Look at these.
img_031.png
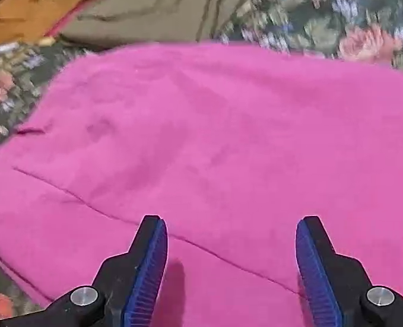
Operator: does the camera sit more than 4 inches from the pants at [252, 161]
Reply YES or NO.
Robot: YES
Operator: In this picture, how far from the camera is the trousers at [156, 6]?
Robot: 15.8 inches
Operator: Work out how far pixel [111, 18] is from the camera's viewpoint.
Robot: 15.9 inches
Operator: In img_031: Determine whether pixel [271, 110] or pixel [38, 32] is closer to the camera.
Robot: pixel [271, 110]
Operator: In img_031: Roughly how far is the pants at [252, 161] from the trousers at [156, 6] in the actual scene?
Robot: 11.6 inches
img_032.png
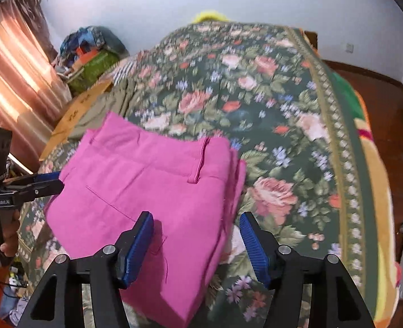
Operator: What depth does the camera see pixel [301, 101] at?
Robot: 9.6 inches
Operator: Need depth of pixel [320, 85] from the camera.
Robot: 9.6 inches
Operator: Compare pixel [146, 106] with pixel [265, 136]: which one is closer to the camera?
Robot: pixel [265, 136]
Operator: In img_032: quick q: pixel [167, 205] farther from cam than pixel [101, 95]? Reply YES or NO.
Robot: NO
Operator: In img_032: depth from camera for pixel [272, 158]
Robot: 7.7 inches
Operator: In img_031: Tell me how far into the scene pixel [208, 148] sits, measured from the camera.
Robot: 7.6 inches
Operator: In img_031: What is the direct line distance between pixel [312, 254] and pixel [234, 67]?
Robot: 6.4 inches
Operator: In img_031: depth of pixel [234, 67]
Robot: 9.2 inches
